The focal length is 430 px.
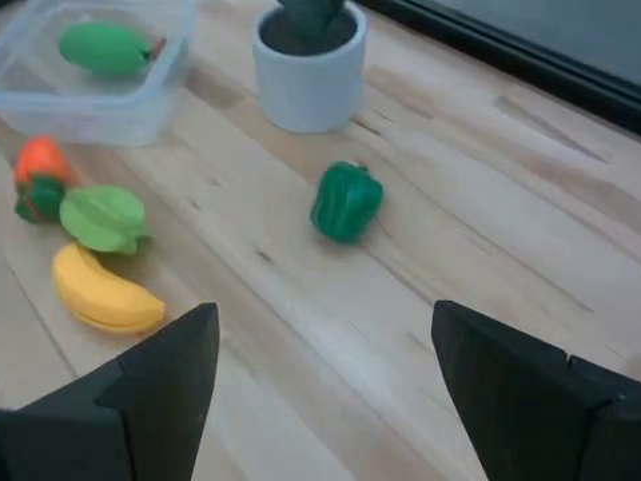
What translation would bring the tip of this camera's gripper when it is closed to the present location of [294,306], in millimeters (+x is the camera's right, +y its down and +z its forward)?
(-20, 26, 188)

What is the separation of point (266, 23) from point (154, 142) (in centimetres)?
14.2

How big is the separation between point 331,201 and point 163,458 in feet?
0.806

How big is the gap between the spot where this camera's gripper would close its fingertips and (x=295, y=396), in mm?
173

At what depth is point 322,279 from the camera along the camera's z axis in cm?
30.9

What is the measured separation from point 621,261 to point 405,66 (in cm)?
25.7

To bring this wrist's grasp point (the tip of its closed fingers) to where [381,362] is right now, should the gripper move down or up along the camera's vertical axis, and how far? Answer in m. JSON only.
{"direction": "down", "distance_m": 0.058}

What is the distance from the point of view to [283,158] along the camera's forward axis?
1.225 feet

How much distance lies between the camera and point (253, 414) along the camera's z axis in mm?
258

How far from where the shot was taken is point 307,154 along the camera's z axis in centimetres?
37.6

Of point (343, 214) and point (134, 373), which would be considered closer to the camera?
point (134, 373)

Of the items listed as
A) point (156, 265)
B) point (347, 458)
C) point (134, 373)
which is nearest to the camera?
point (134, 373)

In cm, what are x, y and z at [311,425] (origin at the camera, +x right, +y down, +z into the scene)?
(-0.5, 10.9, 25.5)

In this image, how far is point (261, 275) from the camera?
310 mm

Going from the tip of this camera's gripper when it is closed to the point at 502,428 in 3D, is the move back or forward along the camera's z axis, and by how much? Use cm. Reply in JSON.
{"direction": "back", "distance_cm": 2.9}

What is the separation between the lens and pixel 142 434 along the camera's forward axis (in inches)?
2.40

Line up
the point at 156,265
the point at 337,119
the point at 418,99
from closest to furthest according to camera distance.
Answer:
the point at 156,265 → the point at 337,119 → the point at 418,99

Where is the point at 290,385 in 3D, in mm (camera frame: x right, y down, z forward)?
(-19, 90, 268)

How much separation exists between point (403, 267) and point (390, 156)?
108 millimetres

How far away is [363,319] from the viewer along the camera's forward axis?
29.2cm

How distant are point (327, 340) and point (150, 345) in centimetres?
21.6

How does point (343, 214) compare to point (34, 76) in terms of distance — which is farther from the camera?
point (34, 76)

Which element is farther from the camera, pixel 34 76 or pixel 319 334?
pixel 34 76

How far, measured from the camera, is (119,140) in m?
0.375

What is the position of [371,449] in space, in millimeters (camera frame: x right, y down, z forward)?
(29, 119, 249)

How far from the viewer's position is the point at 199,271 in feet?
1.025

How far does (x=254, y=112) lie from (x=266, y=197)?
0.104 meters
